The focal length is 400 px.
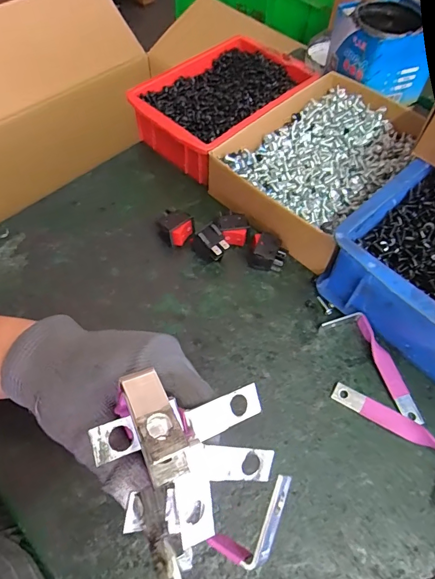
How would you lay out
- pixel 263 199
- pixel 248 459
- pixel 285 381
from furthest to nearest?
pixel 263 199, pixel 285 381, pixel 248 459

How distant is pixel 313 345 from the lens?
35.8cm

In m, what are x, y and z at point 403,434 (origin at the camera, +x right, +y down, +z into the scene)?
(0.148, 0.116, 0.318)

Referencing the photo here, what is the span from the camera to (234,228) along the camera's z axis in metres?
0.395

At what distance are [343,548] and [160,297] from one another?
245 mm

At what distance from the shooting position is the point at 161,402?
0.162m

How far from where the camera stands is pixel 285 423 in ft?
1.055

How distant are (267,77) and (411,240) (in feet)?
0.859

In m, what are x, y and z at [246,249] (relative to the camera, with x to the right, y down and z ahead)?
(0.030, -0.041, 0.413)

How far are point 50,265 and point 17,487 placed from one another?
19.8 cm

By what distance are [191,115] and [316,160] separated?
14.7 cm

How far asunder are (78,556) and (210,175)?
0.350 metres

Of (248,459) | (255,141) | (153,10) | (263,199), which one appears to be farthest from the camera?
(153,10)

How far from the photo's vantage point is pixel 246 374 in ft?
1.120

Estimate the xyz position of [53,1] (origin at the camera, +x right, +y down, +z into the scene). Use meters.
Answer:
(-0.293, -0.515, 0.719)

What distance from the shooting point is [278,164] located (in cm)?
43.9

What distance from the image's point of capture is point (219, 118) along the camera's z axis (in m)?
0.438

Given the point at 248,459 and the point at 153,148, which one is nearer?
the point at 248,459

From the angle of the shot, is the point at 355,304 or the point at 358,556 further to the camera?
the point at 355,304

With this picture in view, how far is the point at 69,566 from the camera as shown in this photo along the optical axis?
0.267m

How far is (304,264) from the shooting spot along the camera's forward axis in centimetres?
39.8

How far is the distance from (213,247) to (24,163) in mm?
559
